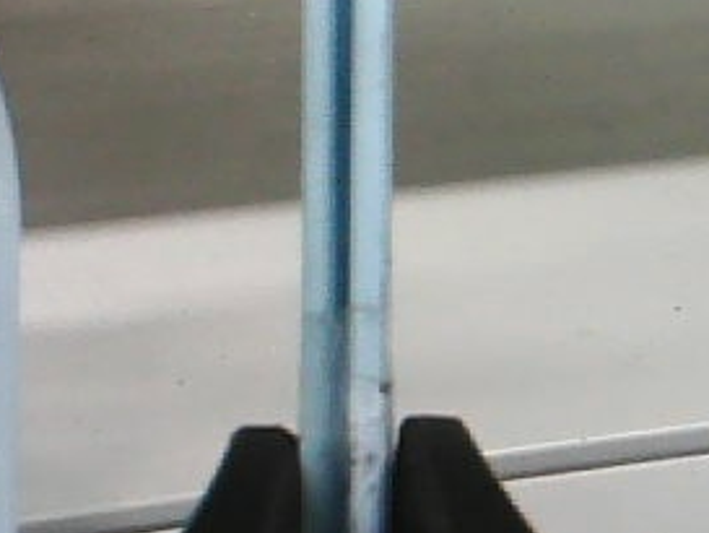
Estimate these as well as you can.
Query: I need the actual distance from the surface at <375, 396> to the basket handle located at <336, 89>, not the on-screen one. (Unit: cm)
Result: 2.8
Query: I need the actual distance from the surface at <172, 516> to the surface at <294, 529>, not the on-screen one. (Unit: cm)
Result: 26.8
Query: I need the actual distance from the surface at <354, 490> to the surface at <284, 287>, not the on-screen one. (Unit: cm)
Result: 31.4
Query: I need the actual distance from the surface at <289, 144> to the surface at <471, 63>, not the on-screen one. (Unit: cm)
Result: 9.7
Query: Estimate the camera's range to the surface at <289, 144>. (Unit: cm)
Result: 49.3
Query: What is the depth value of the basket handle located at <336, 89> (cm)?
Result: 11.4
